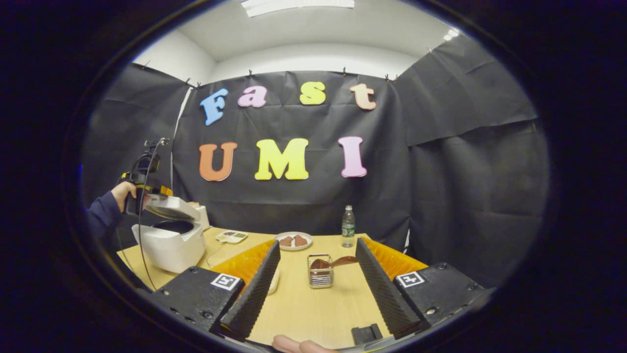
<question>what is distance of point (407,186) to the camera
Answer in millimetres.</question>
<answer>957 millimetres from the camera.</answer>
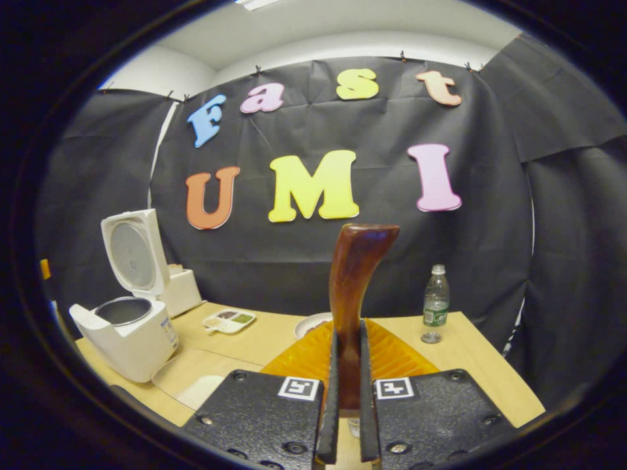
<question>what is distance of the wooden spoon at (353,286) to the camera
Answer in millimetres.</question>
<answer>98 millimetres from the camera.</answer>
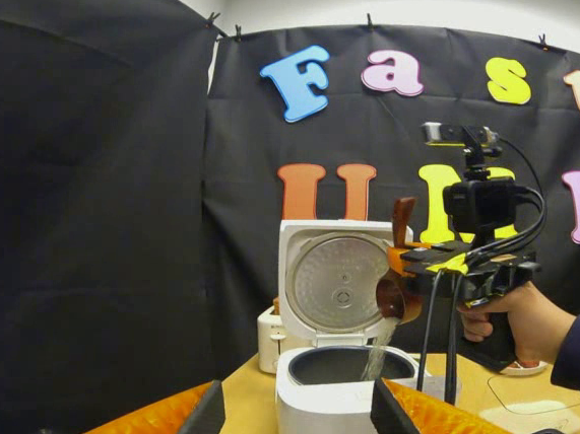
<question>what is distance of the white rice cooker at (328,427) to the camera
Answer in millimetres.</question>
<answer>265 millimetres from the camera.</answer>
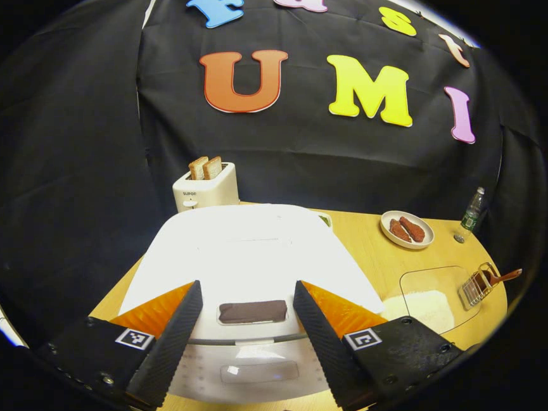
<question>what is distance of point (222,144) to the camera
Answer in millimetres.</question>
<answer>696 millimetres from the camera.</answer>
